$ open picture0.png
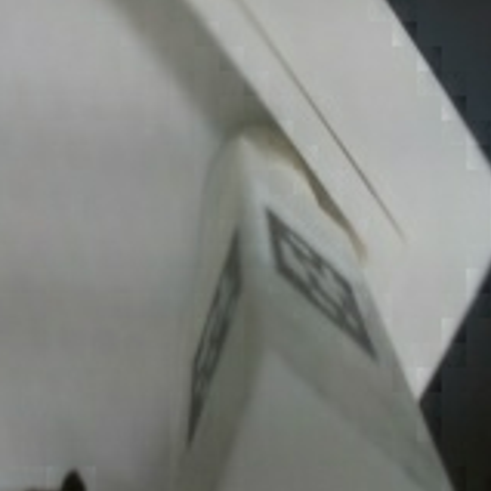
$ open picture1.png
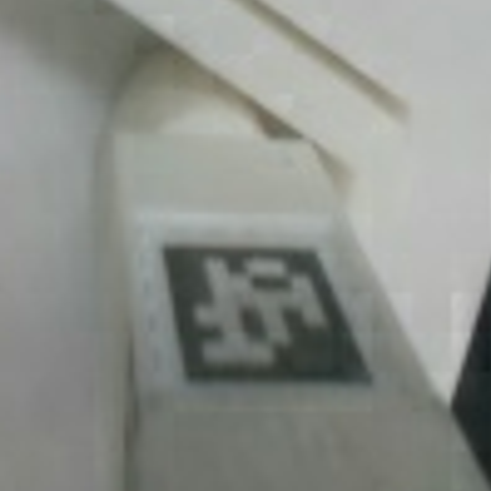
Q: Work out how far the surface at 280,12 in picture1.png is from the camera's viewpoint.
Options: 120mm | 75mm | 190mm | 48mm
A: 120mm
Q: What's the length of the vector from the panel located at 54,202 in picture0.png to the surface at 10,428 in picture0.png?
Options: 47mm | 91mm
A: 47mm
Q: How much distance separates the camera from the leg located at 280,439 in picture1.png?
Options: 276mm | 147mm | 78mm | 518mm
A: 78mm
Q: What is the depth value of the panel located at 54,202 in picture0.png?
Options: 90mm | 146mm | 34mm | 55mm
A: 146mm
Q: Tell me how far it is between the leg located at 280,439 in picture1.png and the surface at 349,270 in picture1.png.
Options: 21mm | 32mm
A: 21mm
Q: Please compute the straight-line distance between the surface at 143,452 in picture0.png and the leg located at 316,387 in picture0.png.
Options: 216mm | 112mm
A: 112mm
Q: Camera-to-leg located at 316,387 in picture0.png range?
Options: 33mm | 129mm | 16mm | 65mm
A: 65mm
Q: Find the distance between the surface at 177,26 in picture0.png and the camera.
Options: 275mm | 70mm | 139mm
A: 139mm
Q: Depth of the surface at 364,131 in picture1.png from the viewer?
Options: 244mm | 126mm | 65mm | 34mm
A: 126mm
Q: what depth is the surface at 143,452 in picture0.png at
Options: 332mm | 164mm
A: 164mm
